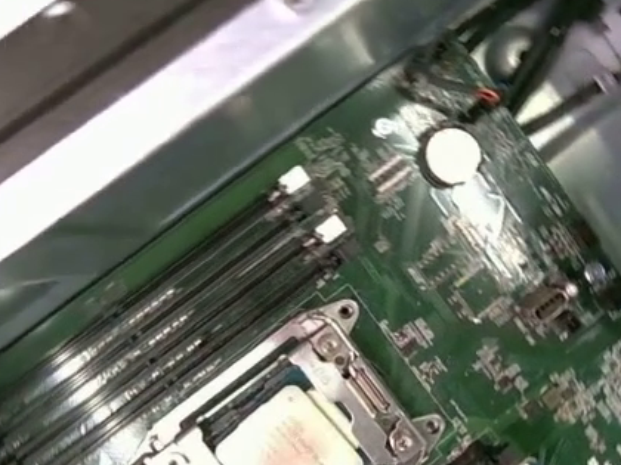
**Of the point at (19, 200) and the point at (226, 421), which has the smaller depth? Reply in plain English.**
The point at (19, 200).

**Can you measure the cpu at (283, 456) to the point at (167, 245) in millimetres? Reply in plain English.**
The distance is about 86mm.

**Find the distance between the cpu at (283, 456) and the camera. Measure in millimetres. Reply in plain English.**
Somewhere near 205mm.

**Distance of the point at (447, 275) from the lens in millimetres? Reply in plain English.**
221mm.

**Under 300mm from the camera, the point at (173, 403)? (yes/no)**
yes

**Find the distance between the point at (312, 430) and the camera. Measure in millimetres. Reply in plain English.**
That's 207mm.

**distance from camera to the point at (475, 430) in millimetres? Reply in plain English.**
I'd estimate 221mm.

